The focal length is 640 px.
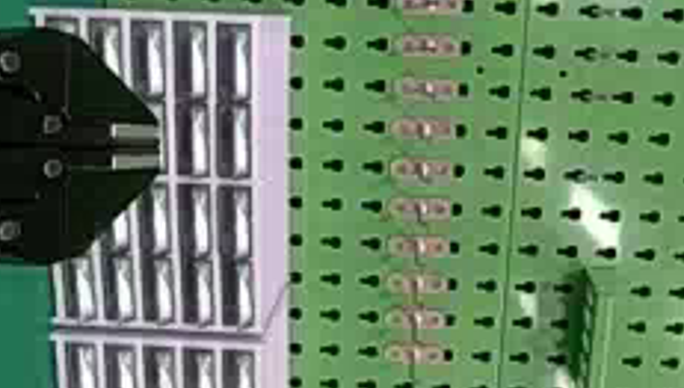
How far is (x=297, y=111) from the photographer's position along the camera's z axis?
0.784 metres

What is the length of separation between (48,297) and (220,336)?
18.3 centimetres

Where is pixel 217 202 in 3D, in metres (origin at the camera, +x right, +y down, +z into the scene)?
(-0.123, 0.008, 0.663)

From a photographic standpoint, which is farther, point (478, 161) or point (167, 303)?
point (478, 161)

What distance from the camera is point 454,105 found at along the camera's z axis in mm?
758

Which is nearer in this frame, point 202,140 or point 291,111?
point 202,140

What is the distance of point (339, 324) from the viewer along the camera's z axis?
853mm

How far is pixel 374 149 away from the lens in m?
0.785

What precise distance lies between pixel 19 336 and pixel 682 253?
766 mm

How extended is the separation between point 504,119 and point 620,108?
140 mm

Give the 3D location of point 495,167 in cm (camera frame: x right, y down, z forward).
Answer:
(19.4, -3.4, 78.7)

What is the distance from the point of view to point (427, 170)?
78.3 centimetres

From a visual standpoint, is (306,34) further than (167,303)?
Yes

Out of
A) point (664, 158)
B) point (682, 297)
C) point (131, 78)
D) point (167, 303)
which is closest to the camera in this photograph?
point (131, 78)

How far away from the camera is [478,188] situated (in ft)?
2.565

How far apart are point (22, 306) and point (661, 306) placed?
0.735 m

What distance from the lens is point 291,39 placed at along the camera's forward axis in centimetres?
78.0

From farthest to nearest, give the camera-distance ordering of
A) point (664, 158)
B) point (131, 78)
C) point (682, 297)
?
point (682, 297), point (664, 158), point (131, 78)

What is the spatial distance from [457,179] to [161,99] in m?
0.356

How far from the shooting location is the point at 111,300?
71.0 cm

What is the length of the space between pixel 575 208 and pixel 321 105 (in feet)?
1.141

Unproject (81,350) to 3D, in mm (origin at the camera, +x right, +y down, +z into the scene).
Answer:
(-271, 163, 721)

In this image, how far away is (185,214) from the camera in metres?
0.676
